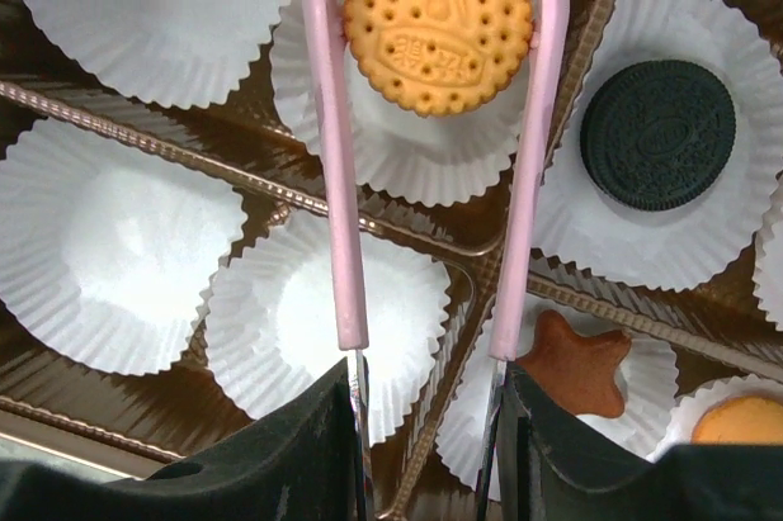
| line length the brown star @ (570, 361) to the dotted orange round @ (439, 50) | 11.5 centimeters. |
| the black round @ (660, 126) grasp width | 4.7 centimeters. |
| farthest of the brown star and the dotted orange round @ (439, 50) | The brown star. |
